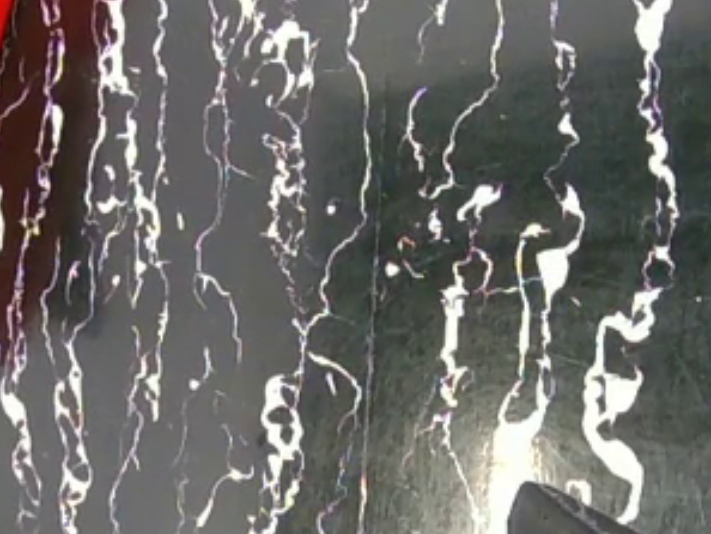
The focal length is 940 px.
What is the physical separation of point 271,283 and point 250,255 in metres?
0.02

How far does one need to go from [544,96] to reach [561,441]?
153 mm

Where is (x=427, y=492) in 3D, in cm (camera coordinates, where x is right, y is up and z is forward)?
(3.4, -10.6, 43.9)

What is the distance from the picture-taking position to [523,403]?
1.385 ft

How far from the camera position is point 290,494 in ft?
1.56

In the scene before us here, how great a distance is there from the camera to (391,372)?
18.06 inches

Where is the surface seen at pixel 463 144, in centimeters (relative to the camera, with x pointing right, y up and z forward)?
(4.9, 5.6, 45.7)

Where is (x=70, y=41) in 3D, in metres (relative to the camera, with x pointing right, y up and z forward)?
(-0.185, 0.145, 0.611)

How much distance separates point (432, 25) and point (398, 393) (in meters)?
0.18

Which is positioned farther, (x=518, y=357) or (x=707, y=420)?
(x=518, y=357)

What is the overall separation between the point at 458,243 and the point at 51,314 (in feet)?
0.93

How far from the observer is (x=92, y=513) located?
0.55 metres

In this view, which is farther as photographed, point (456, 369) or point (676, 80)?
point (456, 369)

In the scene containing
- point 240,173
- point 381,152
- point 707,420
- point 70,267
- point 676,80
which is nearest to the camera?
point 707,420

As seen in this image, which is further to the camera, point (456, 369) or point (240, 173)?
point (240, 173)

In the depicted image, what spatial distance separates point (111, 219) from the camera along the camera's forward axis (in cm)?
57.1

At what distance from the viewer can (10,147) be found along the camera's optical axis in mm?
631

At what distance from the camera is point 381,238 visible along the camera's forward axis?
0.47 meters

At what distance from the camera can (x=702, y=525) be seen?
1.238ft

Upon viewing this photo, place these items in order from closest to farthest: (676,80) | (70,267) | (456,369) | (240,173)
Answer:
1. (676,80)
2. (456,369)
3. (240,173)
4. (70,267)

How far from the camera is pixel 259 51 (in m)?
0.53

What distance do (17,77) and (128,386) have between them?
23.8cm

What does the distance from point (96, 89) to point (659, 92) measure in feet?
1.12
